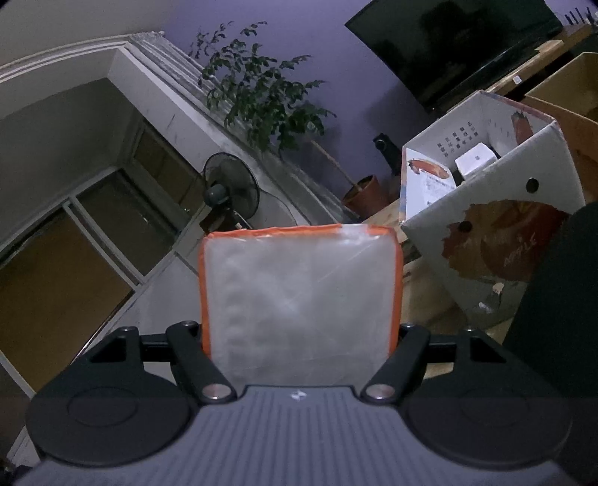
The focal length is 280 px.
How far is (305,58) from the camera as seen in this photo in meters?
1.430

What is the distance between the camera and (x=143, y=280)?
2.600m

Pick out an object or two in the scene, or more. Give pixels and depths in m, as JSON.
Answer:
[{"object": "small white box", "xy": [475, 162], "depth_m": 0.408}]

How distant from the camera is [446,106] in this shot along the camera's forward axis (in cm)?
124.9

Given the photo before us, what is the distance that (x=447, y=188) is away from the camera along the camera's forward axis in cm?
41.4

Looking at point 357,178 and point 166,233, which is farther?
point 166,233

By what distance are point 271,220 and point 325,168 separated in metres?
0.548

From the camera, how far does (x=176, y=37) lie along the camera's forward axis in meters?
1.635

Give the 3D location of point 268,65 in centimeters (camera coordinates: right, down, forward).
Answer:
(-20.5, -111.8, 148.0)

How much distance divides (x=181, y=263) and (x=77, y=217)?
1.394 m

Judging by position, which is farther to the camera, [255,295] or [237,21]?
[237,21]

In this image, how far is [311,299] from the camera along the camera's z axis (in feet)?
0.285

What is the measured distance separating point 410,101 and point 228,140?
47.67 inches

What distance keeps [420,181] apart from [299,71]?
1.605 m

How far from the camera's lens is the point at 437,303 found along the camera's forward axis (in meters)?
0.459

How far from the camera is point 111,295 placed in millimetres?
2353

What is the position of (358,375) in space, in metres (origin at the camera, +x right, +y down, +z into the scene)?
(0.019, 0.043, 0.084)

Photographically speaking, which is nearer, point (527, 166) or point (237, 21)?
point (527, 166)
